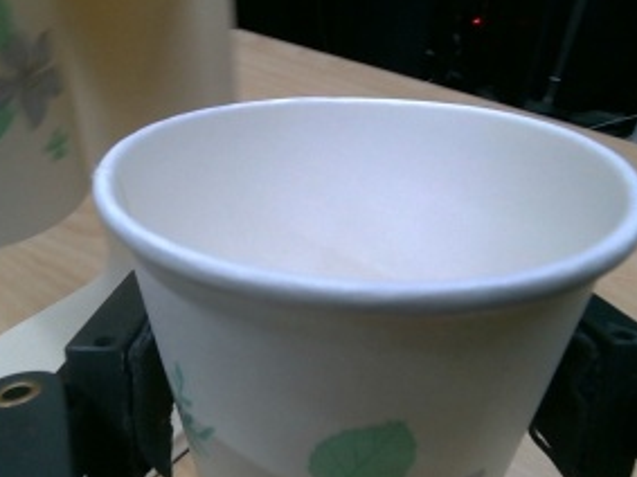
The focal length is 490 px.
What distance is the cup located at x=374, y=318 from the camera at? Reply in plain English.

In this image, the depth of the cup located at x=374, y=318 is roughly 4.5 cm.

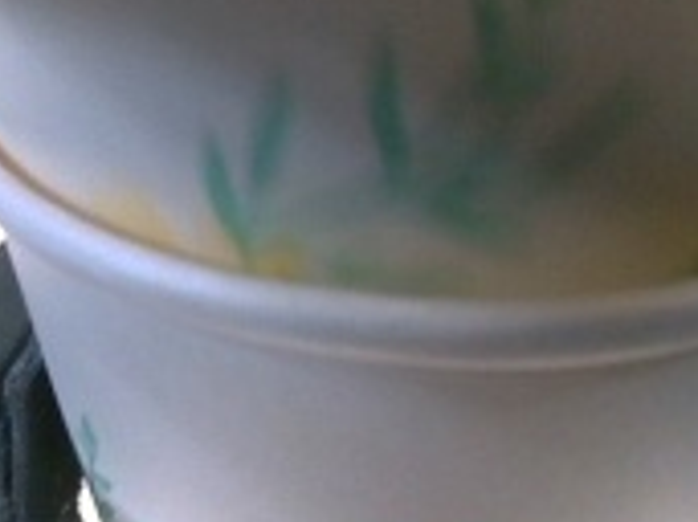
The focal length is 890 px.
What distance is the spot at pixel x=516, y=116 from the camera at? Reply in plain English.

In this image, the depth of the spot at pixel x=516, y=116 is roughly 4.9 cm.

